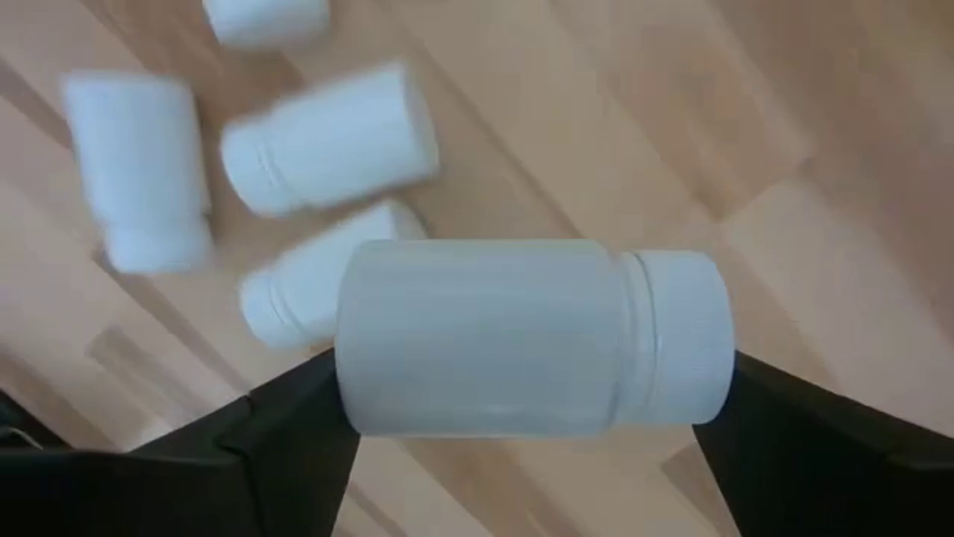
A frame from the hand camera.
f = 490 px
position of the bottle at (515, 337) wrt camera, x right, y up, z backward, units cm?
(0.6, -1.1, -8.2)
